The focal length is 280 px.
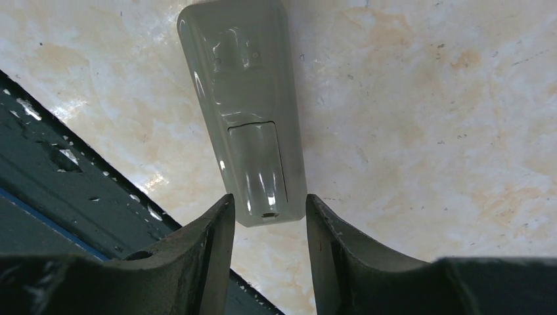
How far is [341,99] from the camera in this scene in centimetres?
16.1

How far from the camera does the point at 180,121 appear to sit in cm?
16.4

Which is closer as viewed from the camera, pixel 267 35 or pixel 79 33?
pixel 267 35

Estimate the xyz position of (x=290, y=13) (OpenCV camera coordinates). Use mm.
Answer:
(6, -70, 136)

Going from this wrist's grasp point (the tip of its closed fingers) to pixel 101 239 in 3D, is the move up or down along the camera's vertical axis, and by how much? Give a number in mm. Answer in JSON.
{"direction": "down", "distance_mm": 38}

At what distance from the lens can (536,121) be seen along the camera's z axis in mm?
174

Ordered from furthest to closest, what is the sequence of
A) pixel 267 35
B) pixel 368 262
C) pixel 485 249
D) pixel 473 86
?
pixel 485 249, pixel 473 86, pixel 267 35, pixel 368 262

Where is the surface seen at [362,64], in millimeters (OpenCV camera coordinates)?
(45, -51, 151)

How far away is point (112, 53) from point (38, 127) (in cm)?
6.6

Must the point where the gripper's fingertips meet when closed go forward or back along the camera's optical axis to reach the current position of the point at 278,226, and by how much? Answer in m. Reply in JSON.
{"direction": "forward", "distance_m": 0.063}

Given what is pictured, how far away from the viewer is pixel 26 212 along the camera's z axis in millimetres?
185

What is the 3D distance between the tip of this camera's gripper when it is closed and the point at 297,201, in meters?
0.014

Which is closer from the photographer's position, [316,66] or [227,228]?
[227,228]

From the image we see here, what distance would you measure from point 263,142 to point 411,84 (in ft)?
0.299

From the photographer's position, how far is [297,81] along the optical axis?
0.506 ft

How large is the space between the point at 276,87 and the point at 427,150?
4.55 inches

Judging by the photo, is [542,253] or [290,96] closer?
[290,96]

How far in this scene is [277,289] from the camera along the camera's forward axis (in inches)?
10.00

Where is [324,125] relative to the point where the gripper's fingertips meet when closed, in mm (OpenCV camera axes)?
(31, -41, 20)

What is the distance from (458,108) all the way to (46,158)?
0.249m

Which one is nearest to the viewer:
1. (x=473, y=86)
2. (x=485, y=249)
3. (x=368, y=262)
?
(x=368, y=262)

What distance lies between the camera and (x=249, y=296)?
0.836ft

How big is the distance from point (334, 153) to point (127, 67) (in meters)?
0.127

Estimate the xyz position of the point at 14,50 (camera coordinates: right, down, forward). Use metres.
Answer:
(-0.131, -0.054, 0.140)

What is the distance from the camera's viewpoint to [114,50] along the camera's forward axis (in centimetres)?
14.2

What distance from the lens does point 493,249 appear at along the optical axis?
0.781 feet

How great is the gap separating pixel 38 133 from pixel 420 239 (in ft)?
0.893
